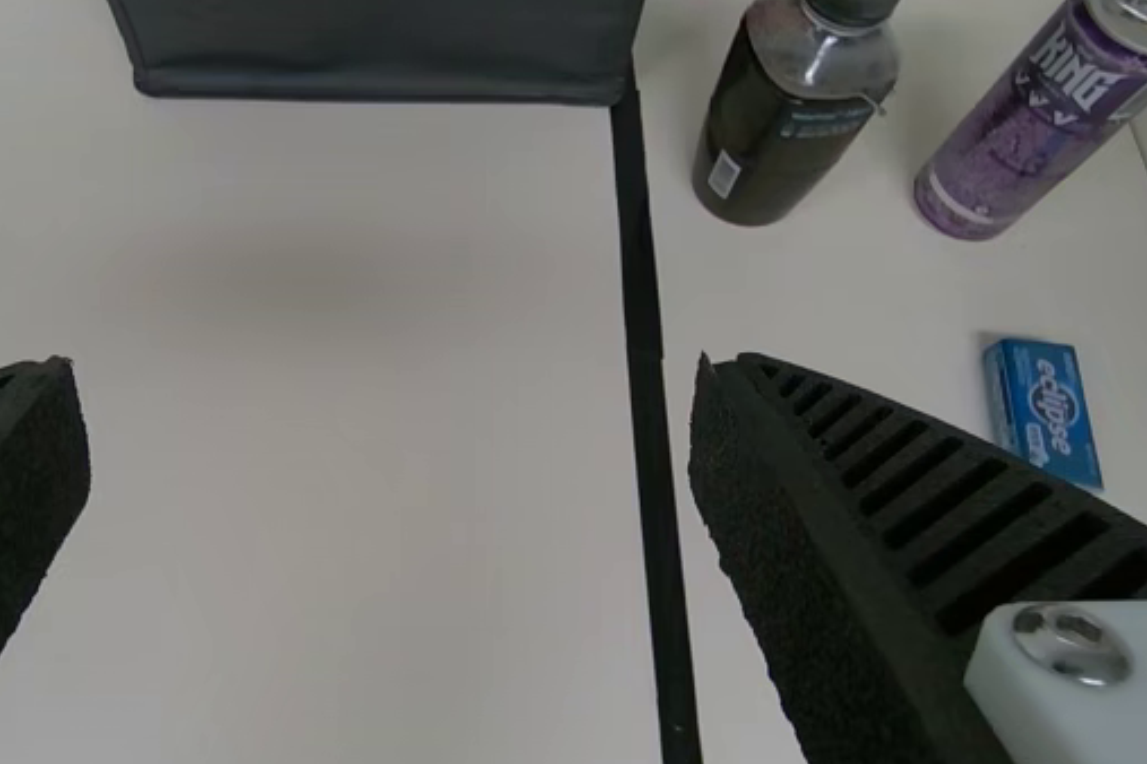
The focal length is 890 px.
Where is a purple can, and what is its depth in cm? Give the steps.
Location: (1096, 64)
Edges: (1015, 61), (1098, 144)
Size in pixels = sqrt((1098 - 1015)^2 + (144 - 61)^2) = 117 px
Physical size: about 5.5 cm
Depth = focal length * physical size / size in pixels = 890 * 5.5 / 117 = 41.8 cm
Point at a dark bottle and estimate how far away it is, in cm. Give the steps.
Location: (808, 71)
Edges: (738, 29), (863, 123)
Size in pixels = sqrt((863 - 738)^2 + (123 - 29)^2) = 156 px
Physical size: about 7.3 cm
Depth = focal length * physical size / size in pixels = 890 * 7.3 / 156 = 41.6 cm
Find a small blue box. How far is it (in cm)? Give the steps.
Location: (1035, 387)
Edges: (994, 426), (1087, 407)
Size in pixels = sqrt((1087 - 994)^2 + (426 - 407)^2) = 95 px
Physical size: about 4.5 cm
Depth = focal length * physical size / size in pixels = 890 * 4.5 / 95 = 42.2 cm
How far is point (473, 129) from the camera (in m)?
0.535
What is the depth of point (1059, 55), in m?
0.394
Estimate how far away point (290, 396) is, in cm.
46.1
